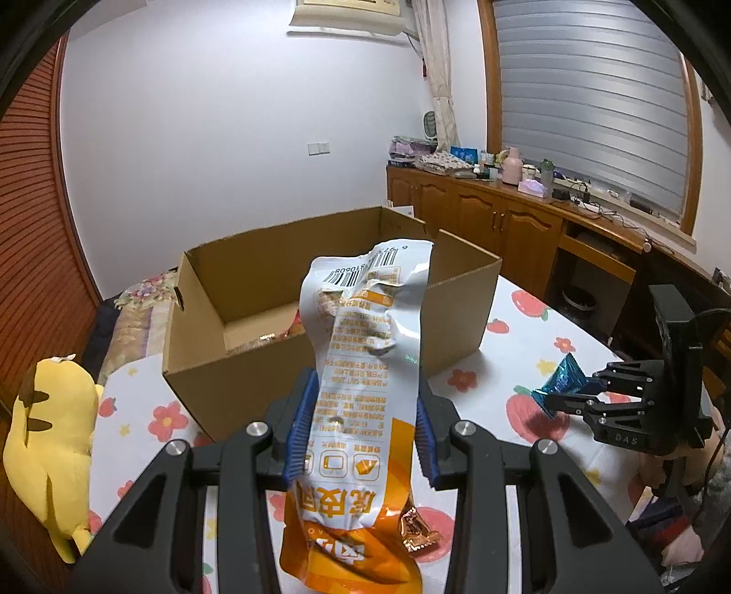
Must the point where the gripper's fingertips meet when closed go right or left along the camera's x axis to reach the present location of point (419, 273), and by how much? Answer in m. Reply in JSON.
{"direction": "right", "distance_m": 0.022}

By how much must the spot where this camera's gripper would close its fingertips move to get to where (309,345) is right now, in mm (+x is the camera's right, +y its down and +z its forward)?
(-35, -7, 48)

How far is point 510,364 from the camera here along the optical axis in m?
0.30

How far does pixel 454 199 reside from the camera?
5.399 feet

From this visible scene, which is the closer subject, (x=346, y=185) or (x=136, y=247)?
(x=136, y=247)

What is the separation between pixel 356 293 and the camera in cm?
10.6

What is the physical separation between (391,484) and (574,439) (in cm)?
25.4

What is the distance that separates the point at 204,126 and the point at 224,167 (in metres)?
0.35

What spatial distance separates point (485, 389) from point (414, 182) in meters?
1.96

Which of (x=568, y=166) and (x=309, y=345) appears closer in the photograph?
(x=309, y=345)

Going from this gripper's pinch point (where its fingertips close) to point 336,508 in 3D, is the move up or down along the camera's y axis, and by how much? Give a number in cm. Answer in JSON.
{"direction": "down", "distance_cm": 2.7}

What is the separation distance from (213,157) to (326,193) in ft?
3.01

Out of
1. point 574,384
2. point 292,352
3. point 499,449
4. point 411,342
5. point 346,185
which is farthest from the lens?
point 346,185

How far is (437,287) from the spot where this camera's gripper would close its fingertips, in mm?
112

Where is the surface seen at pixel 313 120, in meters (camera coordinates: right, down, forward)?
(-0.363, -1.312, 1.702)

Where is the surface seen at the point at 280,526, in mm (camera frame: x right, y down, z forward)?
(-64, 174, 159)

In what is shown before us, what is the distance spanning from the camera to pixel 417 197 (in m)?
1.98

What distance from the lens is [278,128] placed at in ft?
5.32

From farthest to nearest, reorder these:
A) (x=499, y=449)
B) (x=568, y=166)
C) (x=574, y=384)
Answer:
(x=568, y=166) > (x=574, y=384) > (x=499, y=449)

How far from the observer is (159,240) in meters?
1.57

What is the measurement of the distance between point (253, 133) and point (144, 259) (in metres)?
1.19

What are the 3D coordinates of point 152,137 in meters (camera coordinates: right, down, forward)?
(-1.370, -1.071, 1.196)

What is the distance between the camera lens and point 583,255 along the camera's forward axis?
0.99m

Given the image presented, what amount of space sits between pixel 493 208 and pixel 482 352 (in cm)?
136.8

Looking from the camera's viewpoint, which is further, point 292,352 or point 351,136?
point 351,136

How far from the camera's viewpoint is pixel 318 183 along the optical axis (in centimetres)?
198.9

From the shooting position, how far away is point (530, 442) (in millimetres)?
209
